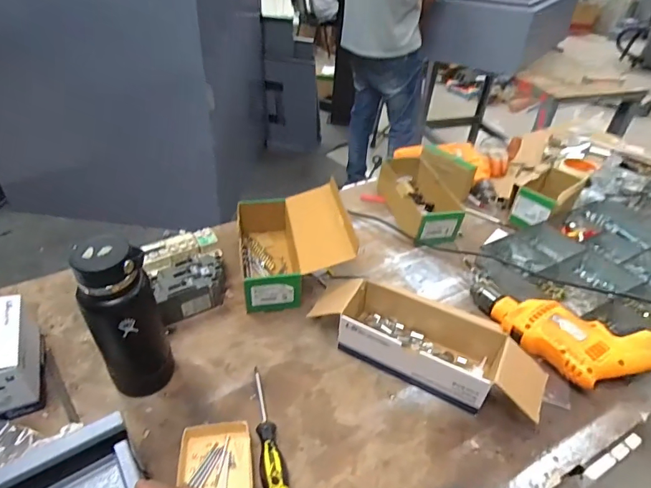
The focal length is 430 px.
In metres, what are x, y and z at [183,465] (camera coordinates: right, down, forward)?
(-0.181, 0.281, 0.527)

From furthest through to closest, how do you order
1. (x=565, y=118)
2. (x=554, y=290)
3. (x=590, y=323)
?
(x=565, y=118) → (x=554, y=290) → (x=590, y=323)

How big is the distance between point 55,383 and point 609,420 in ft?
2.600

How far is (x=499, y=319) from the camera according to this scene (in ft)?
2.391

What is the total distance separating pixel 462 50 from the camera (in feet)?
6.990

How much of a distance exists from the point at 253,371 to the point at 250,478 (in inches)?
6.23

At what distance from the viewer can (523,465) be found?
0.564m

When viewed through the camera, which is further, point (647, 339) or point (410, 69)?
point (410, 69)

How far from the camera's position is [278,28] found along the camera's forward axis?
2.199 metres

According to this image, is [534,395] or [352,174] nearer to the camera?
[534,395]

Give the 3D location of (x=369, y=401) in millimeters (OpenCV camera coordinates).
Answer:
(61, 228, 622)

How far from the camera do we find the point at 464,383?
0.596 m

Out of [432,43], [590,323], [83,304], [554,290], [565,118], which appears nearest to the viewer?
[83,304]

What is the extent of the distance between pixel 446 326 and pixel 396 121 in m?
1.385

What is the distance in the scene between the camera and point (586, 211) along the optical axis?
97.8cm

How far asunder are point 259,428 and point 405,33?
1575 millimetres

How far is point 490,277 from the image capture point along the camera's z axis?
33.09 inches

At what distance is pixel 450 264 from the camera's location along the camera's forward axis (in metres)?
0.870

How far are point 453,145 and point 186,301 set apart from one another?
2.557ft

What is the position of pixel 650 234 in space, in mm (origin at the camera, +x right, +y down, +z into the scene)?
(660, -20, 926)

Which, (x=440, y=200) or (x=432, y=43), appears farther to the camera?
(x=432, y=43)

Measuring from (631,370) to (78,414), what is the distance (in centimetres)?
76.9

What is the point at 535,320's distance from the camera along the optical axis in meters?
0.686
